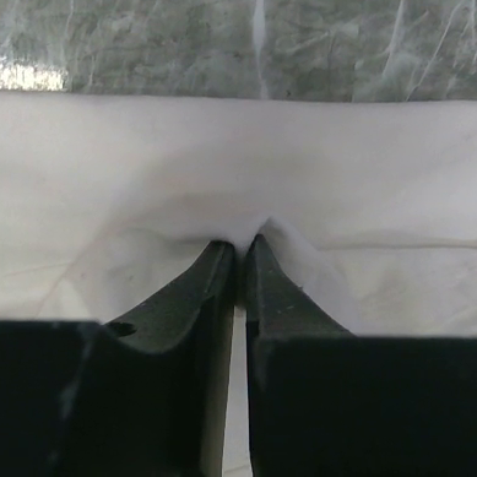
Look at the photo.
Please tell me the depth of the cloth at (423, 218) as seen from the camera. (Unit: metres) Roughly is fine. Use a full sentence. The photo places the cloth at a depth of 0.22 metres.
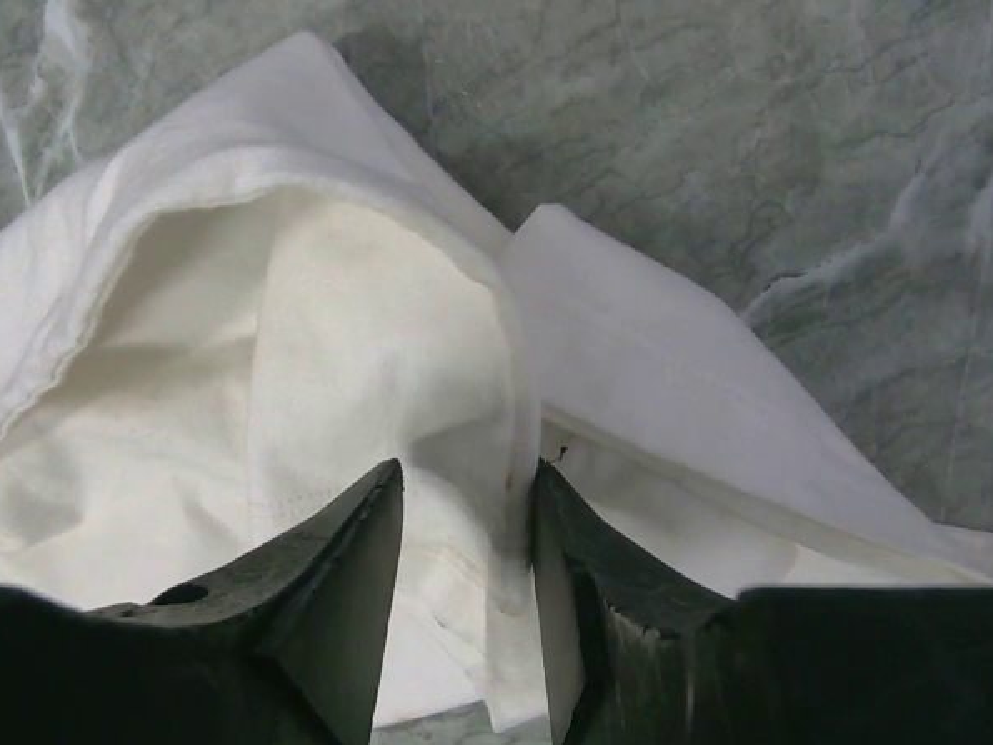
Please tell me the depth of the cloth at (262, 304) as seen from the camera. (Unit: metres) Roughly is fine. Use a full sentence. The photo places the cloth at a depth of 0.16 metres.
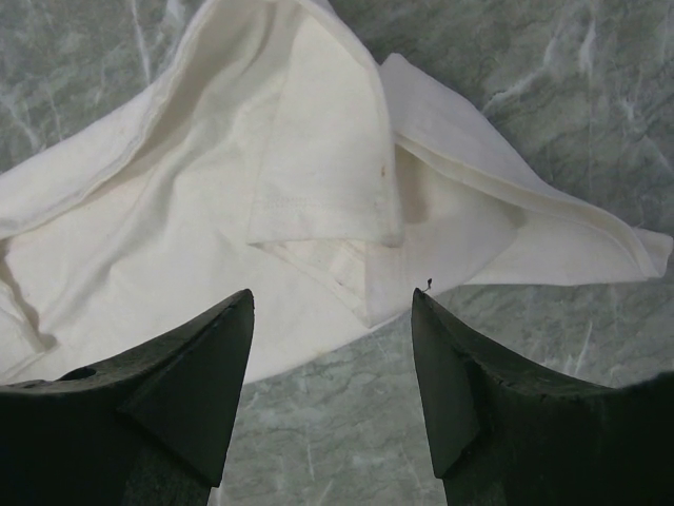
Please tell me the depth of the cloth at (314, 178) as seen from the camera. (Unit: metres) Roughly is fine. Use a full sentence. The photo places the cloth at a depth of 0.20 metres.
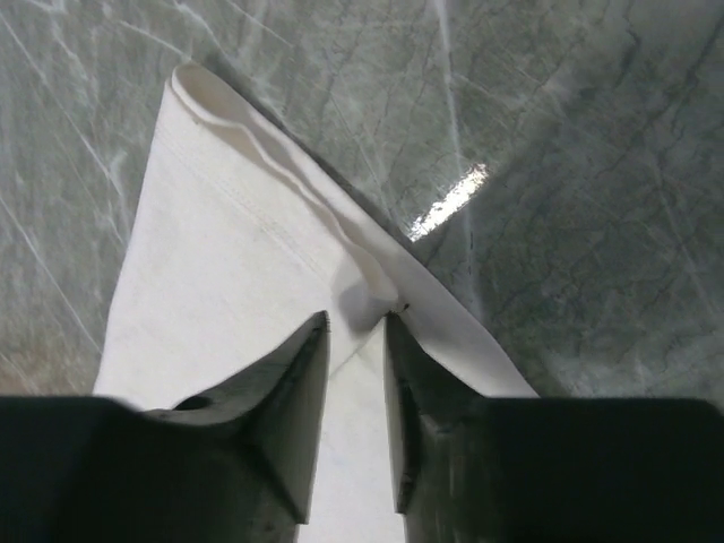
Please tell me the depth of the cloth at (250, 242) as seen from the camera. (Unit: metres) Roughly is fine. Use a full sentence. The photo places the cloth at a depth of 0.17 metres.
